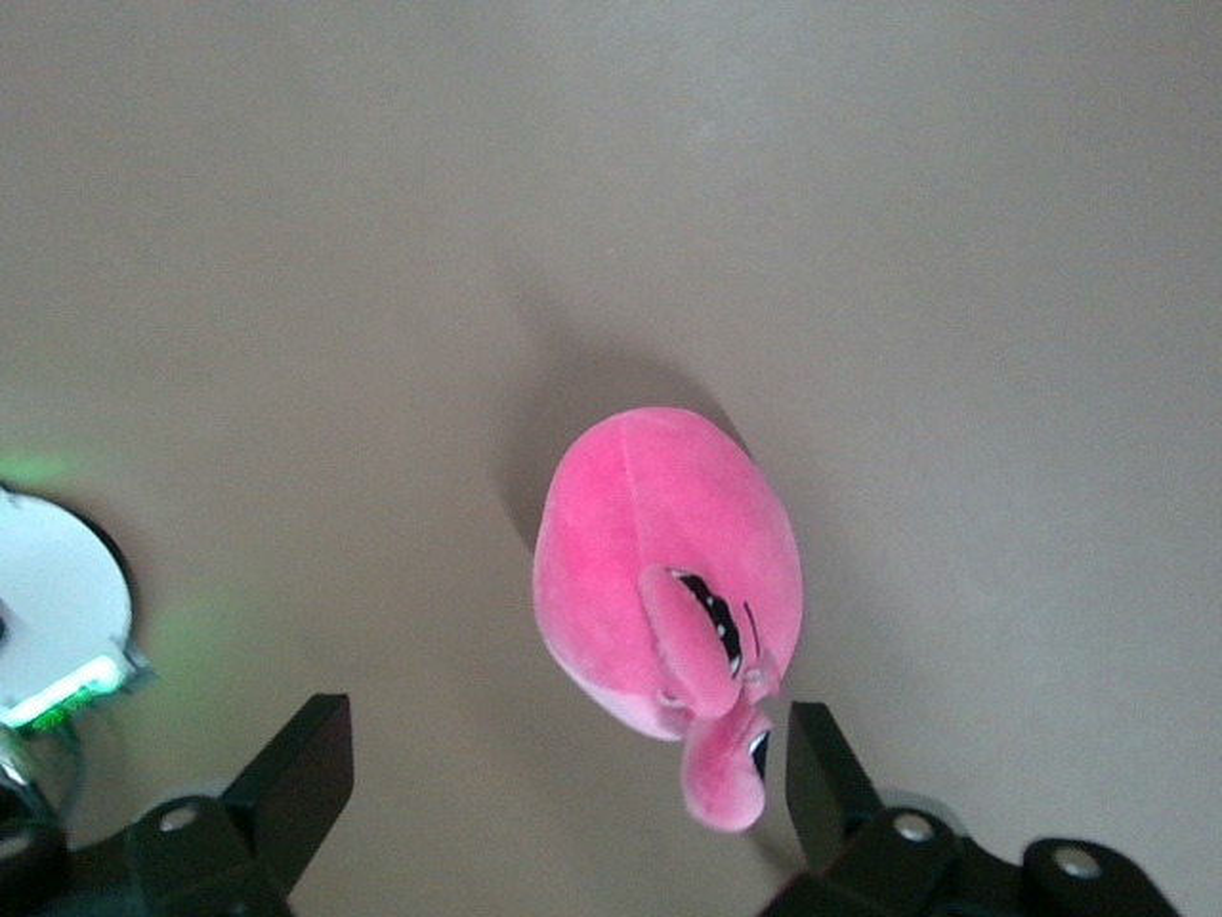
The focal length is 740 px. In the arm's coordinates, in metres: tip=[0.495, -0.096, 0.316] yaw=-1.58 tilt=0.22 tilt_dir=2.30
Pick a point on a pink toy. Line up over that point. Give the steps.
Pink toy: at (669, 574)
Going straight down, the gripper lands at: (656, 515)
Offset right in the image: about 0.009 m
Offset up in the image: about -0.012 m
Image right, in the arm's axes = (cos(yaw), sin(yaw)) = (cos(-1.58), sin(-1.58)) = (-0.009, -1.000)
Image up, in the arm's axes = (-sin(yaw), cos(yaw)) = (1.000, -0.009)
Move = offset right * image right + offset up * image up = 0.009 * (-0.009, -1.000) + (-0.012) * (1.000, -0.009) = (-0.012, -0.009) m
Target = tip + move = (0.495, -0.096) + (-0.012, -0.009) = (0.483, -0.105) m
Length of the move = sqrt((-0.012)^2 + (-0.009)^2) = 0.015 m
Lined up to begin with (within 0.02 m)? 0.015 < 0.02, so yes
